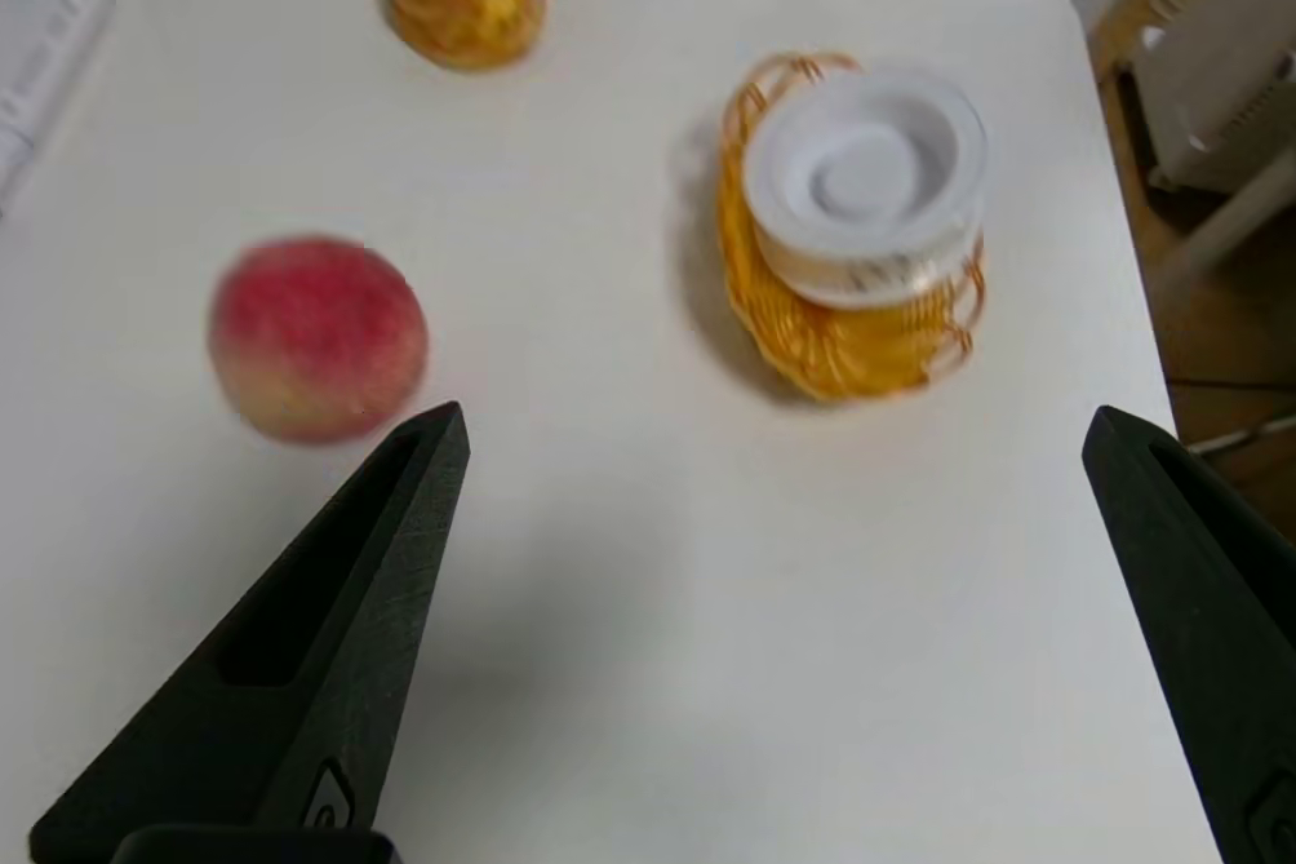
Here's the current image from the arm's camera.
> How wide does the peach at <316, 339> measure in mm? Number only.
73
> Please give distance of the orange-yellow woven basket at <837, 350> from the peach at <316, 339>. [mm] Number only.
201
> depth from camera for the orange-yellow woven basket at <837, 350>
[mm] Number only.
355
